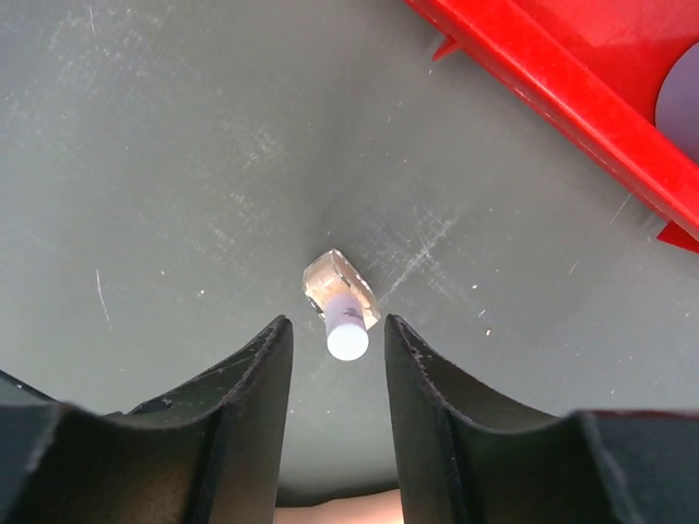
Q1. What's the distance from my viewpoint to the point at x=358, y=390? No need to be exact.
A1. Roughly 24 cm.

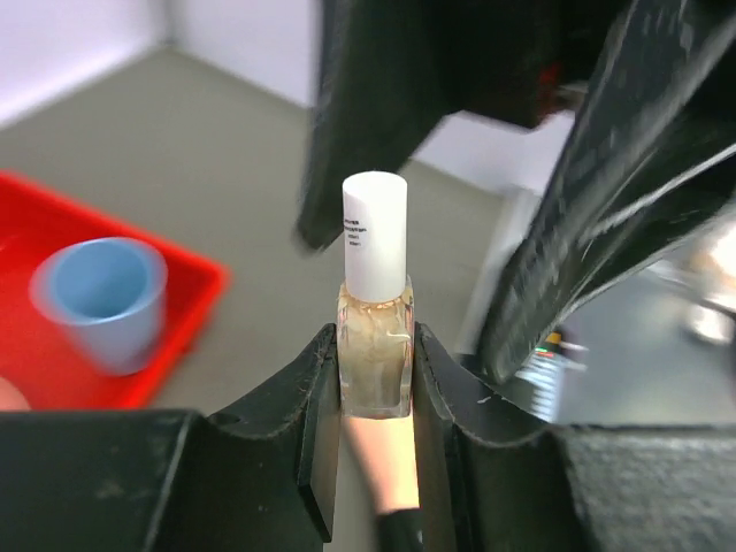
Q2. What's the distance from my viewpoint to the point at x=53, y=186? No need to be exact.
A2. Roughly 58 cm.

